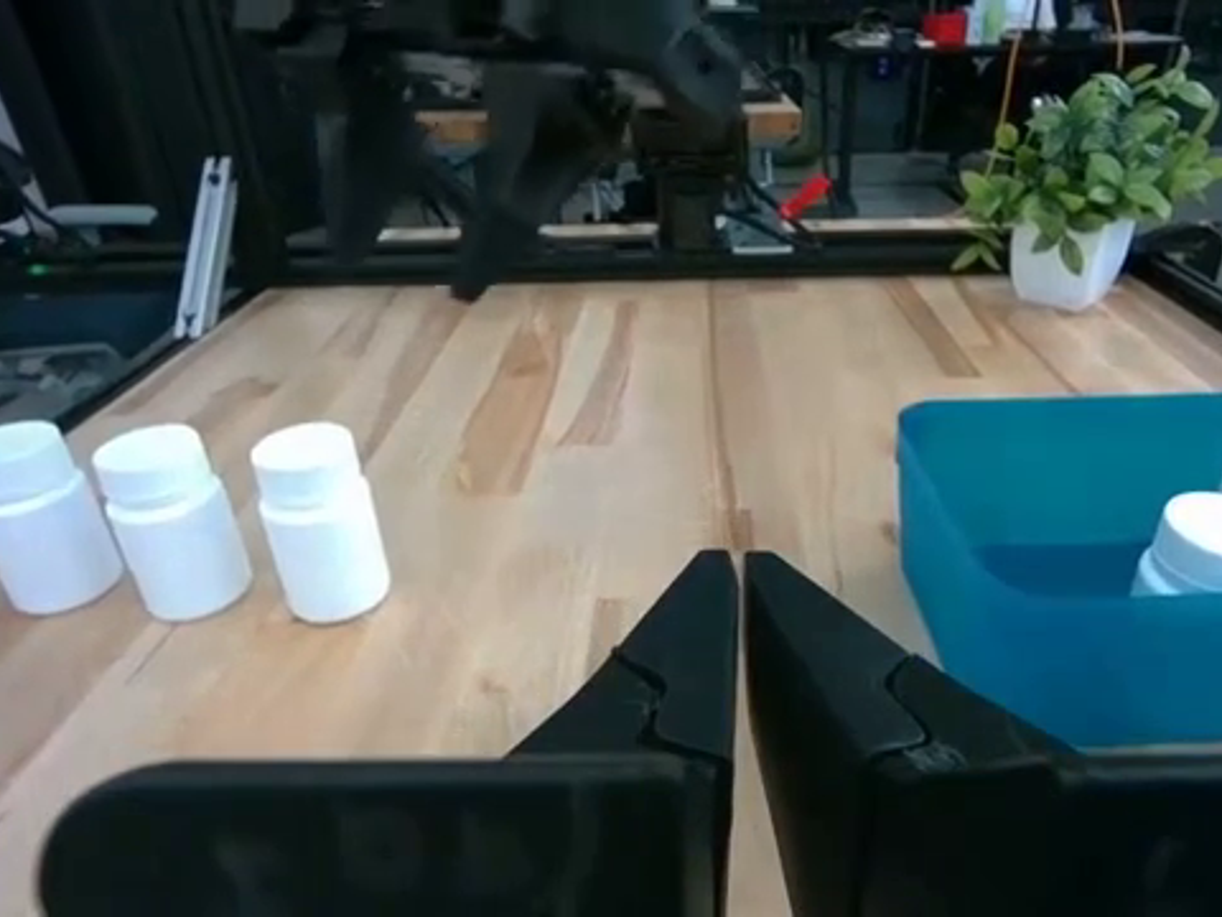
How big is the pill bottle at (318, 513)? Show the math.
Actual size ~ 7.9 cm
Endpoints: (296, 425), (345, 621)
Apparent size = sqrt((345 - 296)**2 + (621 - 425)**2) = 202 px
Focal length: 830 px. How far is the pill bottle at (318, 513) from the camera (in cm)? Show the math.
Depth = focal length * actual size / apparent size = 830 * 7.9 / 202 = 32.5 cm
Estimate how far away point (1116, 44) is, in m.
3.391
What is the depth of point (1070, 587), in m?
0.339
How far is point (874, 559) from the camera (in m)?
0.360
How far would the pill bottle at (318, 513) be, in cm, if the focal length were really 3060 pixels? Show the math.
Depth = focal length * actual size / apparent size = 3060 * 7.9 / 202 = 119.7 cm
